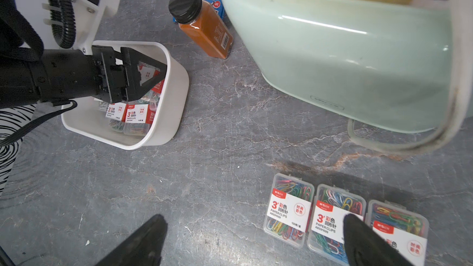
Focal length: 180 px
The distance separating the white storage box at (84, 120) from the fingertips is 43 cm.
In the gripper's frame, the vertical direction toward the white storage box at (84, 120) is down.
